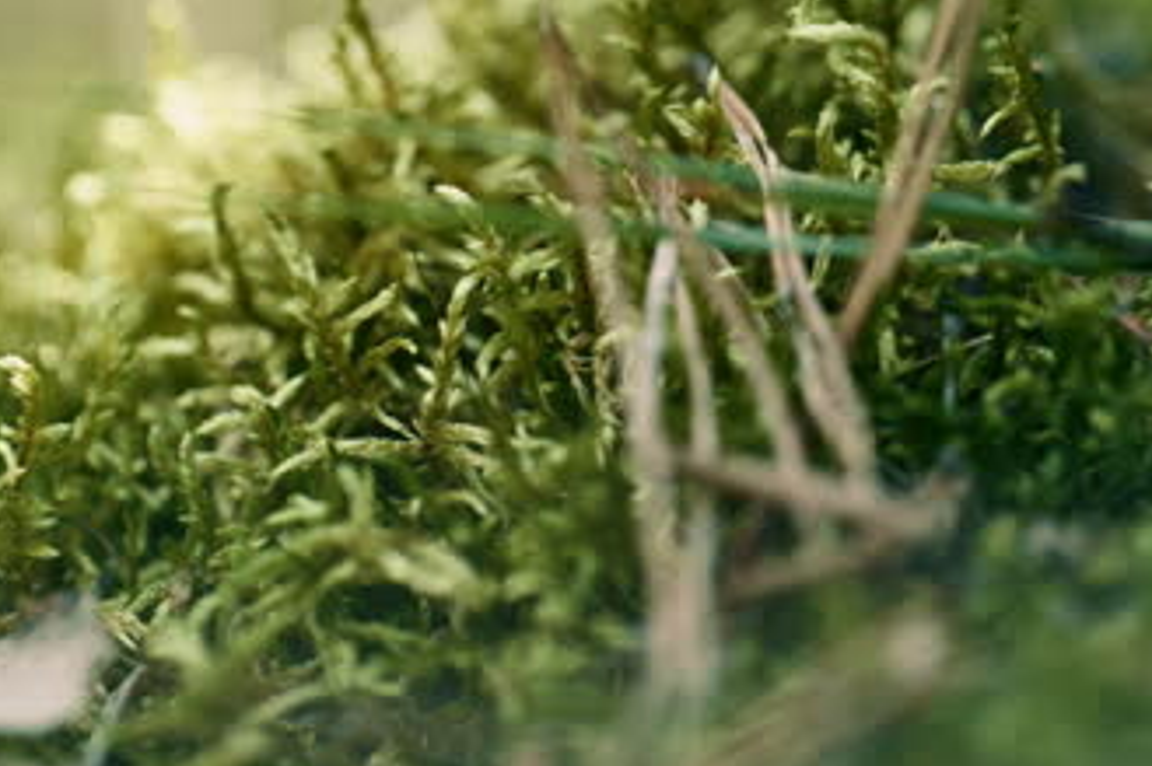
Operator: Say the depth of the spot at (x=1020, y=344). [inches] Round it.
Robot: Approx. 8 in.
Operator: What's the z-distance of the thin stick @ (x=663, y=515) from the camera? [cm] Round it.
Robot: Approx. 18 cm.
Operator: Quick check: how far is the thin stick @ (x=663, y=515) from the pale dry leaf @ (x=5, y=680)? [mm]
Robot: Approx. 58 mm.
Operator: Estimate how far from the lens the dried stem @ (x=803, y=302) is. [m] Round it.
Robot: Approx. 0.19 m.
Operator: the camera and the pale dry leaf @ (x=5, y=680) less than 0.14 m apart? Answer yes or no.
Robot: No.
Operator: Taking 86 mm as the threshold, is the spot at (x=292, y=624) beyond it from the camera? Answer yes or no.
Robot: Yes.
